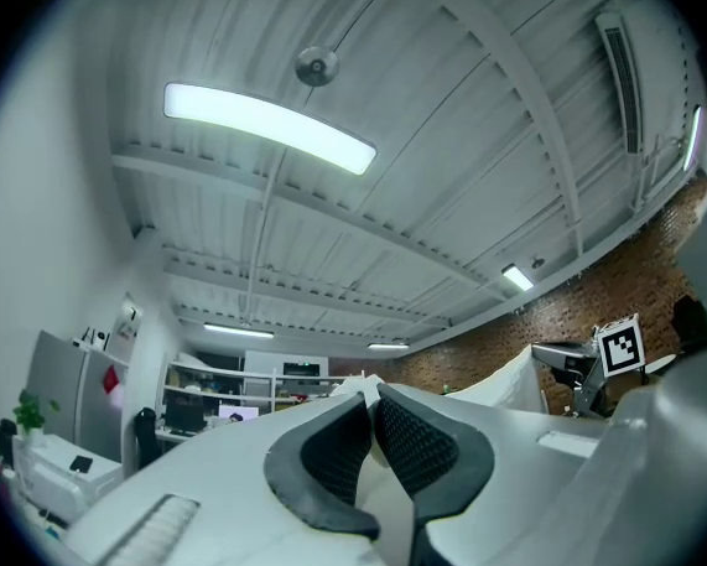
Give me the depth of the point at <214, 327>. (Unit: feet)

8.5

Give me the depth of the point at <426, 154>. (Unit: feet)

3.9

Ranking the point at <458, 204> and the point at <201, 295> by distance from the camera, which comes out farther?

point at <201, 295>

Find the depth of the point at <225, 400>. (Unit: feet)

8.4

